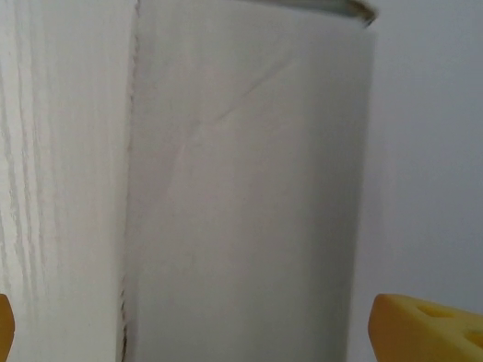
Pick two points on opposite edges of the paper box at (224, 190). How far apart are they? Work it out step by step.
Actual size ≈ 11.0 cm
Edge pixels: (128, 185), (359, 198)
Size in pixels = √((359 − 128)² + (198 − 185)²) = 231 px
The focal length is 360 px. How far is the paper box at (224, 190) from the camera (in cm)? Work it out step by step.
Distance from the camera = focal length × actual size / size in pixels = 360 × 11.0 / 231 = 17.1 cm
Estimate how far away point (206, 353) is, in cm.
16.9
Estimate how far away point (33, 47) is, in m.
0.156
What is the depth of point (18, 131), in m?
0.158
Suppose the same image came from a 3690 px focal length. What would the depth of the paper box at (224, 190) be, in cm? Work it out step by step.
Distance from the camera = focal length × actual size / size in pixels = 3690 × 11.0 / 231 = 175.7 cm
